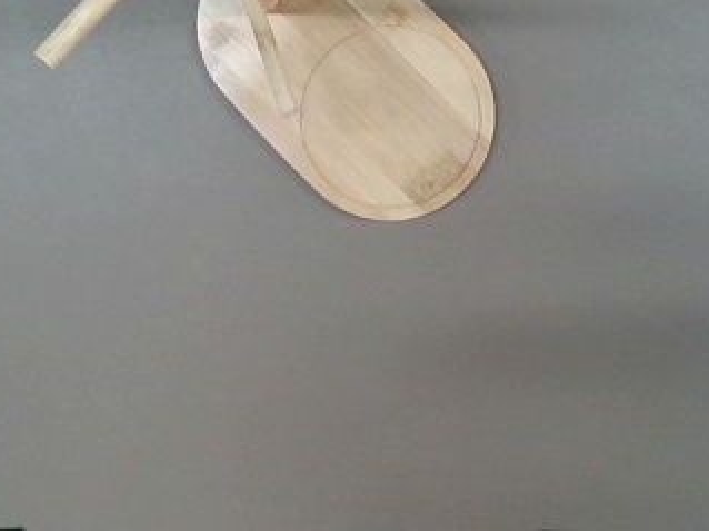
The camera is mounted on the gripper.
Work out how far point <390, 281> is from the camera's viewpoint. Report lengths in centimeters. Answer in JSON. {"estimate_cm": 59.3}
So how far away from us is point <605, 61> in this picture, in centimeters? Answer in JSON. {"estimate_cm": 57.5}
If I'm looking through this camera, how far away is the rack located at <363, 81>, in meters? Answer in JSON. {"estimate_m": 0.565}
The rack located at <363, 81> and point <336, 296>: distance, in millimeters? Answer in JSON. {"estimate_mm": 146}
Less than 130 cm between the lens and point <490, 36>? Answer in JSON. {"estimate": true}
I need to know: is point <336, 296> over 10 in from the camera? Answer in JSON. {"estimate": true}
